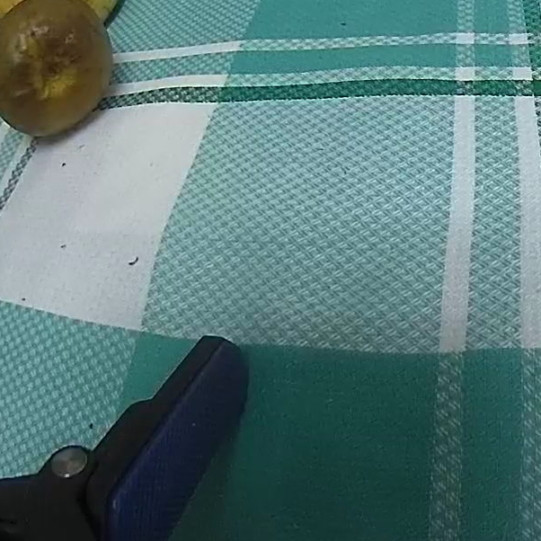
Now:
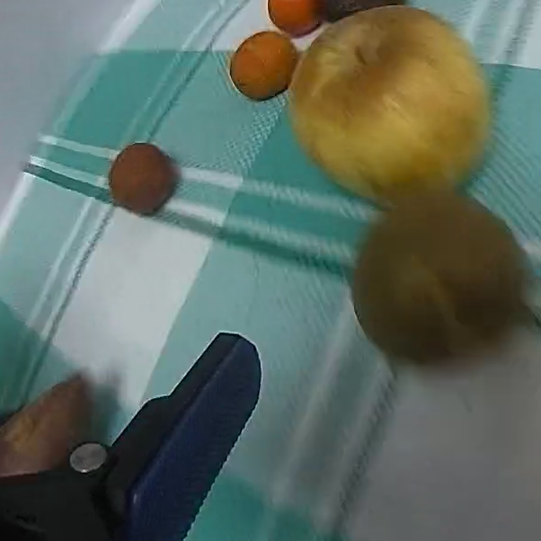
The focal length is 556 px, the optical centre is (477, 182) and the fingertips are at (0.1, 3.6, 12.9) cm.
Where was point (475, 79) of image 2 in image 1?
out of view
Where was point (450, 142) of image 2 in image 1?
out of view
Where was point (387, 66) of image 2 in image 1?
out of view
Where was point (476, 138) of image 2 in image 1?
out of view
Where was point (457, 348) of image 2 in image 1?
[49, 101]
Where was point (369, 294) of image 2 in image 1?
out of view
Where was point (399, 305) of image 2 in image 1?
[8, 63]
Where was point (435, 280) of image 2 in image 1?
[32, 31]
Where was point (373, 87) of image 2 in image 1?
out of view
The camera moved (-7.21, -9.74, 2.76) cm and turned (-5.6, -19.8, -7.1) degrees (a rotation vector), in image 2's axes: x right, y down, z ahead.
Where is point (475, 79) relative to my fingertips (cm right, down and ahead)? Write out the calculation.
In image 1: out of view, so can't triangulate
Estimated depth ≈ 16.9 cm
Right of the camera = (x - centre x) * depth / focal length = (475 - 477) * 16.9 / 556 = -0.1 cm
Down from the camera = (y - centre y) * depth / focal length = (79 - 182) * 16.9 / 556 = -3.1 cm
From the fingertips = (right, down, depth) - fingertips = (-0.1, -3.1, 16.9) - (0.1, 3.6, 12.9) = (-0.2, -6.7, 4.0) cm
Would closing now pinch that exact spot? no
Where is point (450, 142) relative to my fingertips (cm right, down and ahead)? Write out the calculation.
In image 1: out of view, so can't triangulate
Estimated depth ≈ 16.3 cm
Right of the camera = (x - centre x) * depth / focal length = (450 - 477) * 16.3 / 556 = -0.8 cm
Down from the camera = (y - centre y) * depth / focal length = (142 - 182) * 16.3 / 556 = -1.2 cm
From the fingertips = (right, down, depth) - fingertips = (-0.8, -1.2, 16.3) - (0.1, 3.6, 12.9) = (-0.9, -4.8, 3.4) cm
Would closing now pinch that exact spot? no
